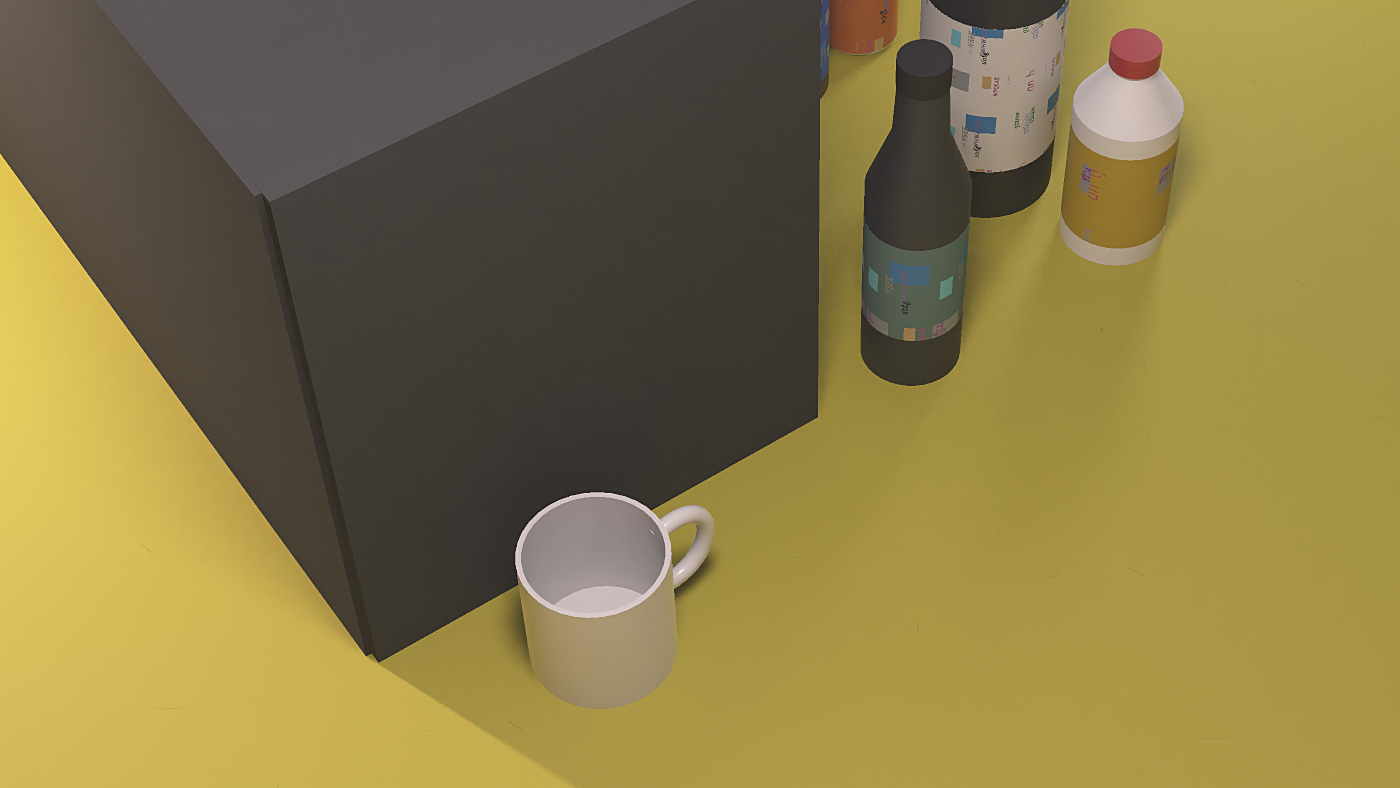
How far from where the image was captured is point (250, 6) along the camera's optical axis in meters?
1.13

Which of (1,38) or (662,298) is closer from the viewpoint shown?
(662,298)

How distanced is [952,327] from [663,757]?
31.6 centimetres

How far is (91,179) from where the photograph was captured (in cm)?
135.6

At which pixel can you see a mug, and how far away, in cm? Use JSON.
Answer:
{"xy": [603, 574], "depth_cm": 133.1}

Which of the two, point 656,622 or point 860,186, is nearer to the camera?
point 656,622

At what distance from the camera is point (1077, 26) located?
1636 millimetres

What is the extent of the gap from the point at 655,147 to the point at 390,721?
0.35 meters

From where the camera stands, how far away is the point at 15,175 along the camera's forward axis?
1.57 m

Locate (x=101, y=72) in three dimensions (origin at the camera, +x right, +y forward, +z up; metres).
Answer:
(-0.298, 1.201, 0.160)

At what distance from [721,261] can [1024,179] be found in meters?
0.31

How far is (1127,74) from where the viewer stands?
139.6cm

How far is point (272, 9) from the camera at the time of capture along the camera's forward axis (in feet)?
3.71

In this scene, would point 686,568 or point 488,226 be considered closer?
point 488,226

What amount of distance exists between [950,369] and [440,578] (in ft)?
1.11

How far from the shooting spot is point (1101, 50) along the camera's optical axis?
1620 mm

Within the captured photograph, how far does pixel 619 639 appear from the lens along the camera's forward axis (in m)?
1.25

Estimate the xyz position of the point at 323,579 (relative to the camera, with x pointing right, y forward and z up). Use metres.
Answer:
(-0.206, 1.320, -0.101)
